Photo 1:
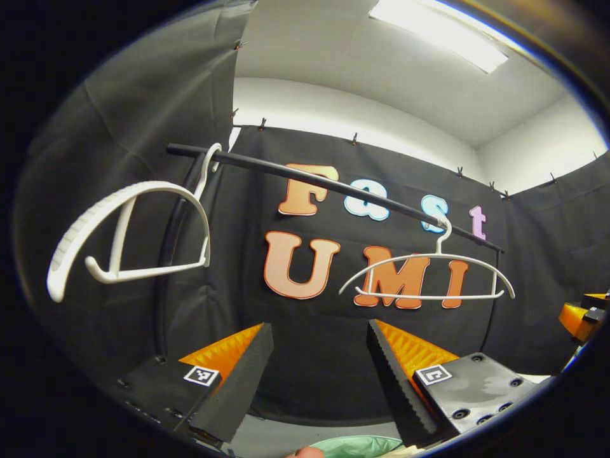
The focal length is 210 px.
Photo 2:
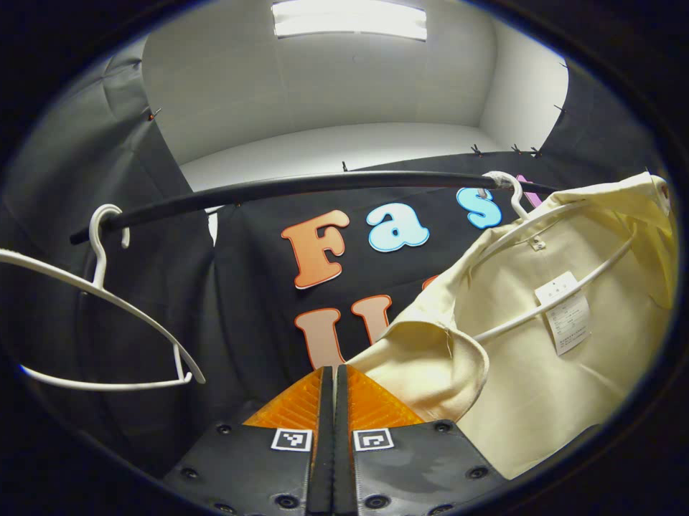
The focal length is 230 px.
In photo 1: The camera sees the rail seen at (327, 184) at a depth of 29.9 centimeters.
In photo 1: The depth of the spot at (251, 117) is 135.0 centimeters.
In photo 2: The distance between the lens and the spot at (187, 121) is 124.0 centimeters.
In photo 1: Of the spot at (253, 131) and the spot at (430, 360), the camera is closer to the spot at (430, 360).
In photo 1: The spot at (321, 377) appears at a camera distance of 74.3 centimeters.
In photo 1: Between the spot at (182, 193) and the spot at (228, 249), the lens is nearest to the spot at (182, 193).
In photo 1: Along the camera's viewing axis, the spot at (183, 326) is 65.1 centimeters out.
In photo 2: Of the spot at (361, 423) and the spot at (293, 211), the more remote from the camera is the spot at (293, 211).
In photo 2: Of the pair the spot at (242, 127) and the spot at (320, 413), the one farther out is the spot at (242, 127).
